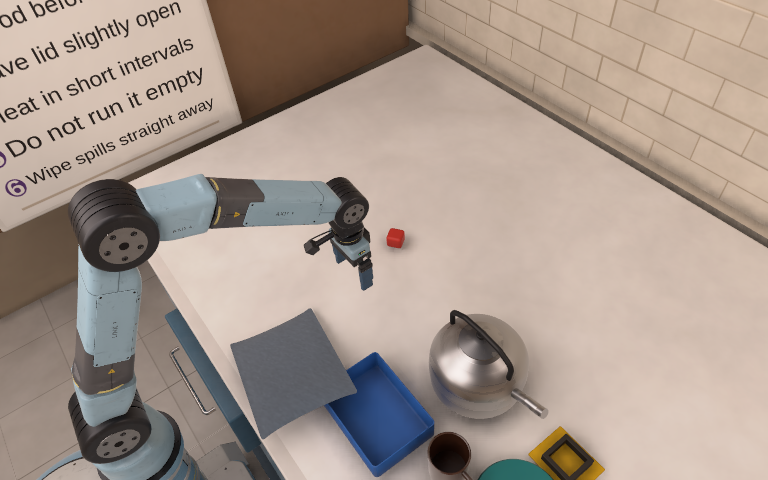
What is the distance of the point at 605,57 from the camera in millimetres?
1745

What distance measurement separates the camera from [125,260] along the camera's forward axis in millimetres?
904

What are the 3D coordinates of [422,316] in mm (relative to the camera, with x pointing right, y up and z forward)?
(97, -193, 1459)

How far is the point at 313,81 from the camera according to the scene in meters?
2.306

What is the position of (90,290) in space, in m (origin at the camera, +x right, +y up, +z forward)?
(-0.470, -0.081, 0.925)

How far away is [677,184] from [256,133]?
1361mm

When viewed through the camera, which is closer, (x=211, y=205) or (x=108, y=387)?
(x=211, y=205)

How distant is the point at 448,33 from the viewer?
229.4cm

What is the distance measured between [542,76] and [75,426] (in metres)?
1.714

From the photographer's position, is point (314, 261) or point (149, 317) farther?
point (149, 317)

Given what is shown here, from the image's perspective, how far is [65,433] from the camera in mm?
2247

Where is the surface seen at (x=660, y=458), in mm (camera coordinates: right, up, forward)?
(571, -451, 1192)

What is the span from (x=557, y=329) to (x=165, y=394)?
64.98 inches

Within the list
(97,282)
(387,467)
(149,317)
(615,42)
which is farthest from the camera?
(149,317)

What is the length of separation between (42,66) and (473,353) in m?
1.416

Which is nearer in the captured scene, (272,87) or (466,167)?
(466,167)

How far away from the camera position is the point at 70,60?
5.423 ft

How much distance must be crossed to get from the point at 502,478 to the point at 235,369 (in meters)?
0.660

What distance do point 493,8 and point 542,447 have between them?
4.884 ft

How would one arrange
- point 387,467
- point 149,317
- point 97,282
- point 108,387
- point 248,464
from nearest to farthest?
point 97,282
point 108,387
point 387,467
point 248,464
point 149,317

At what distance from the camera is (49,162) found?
5.860 ft

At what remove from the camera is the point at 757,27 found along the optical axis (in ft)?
4.455

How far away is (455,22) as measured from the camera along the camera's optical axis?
7.306 feet
